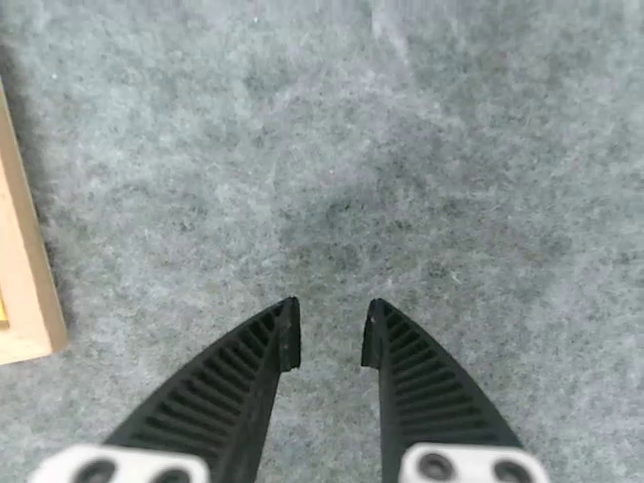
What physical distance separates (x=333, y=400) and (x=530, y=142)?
0.326 feet

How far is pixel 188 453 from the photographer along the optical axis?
0.250 ft

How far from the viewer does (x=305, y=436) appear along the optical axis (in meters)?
0.143

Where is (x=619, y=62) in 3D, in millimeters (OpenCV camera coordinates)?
(86, -54, 135)

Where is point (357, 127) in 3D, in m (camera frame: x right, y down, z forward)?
(0.008, -0.034, 0.134)

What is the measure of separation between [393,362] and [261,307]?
0.051m

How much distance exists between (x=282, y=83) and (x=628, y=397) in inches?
5.83

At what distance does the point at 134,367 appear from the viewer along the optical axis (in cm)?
13.9

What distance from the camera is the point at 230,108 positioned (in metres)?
0.132

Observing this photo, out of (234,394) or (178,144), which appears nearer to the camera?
(234,394)

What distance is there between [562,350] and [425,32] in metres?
0.106

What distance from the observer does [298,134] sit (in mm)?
133

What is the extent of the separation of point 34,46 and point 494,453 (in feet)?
0.498

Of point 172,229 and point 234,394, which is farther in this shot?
point 172,229

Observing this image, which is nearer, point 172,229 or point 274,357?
point 274,357

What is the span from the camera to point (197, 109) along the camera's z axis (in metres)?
0.131

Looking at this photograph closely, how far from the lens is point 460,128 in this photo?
135 millimetres

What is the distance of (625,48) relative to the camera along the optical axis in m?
0.135

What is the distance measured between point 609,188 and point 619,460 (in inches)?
3.55

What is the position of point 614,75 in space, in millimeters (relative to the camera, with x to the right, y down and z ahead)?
(84, -50, 136)

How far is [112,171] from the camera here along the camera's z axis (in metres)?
0.132
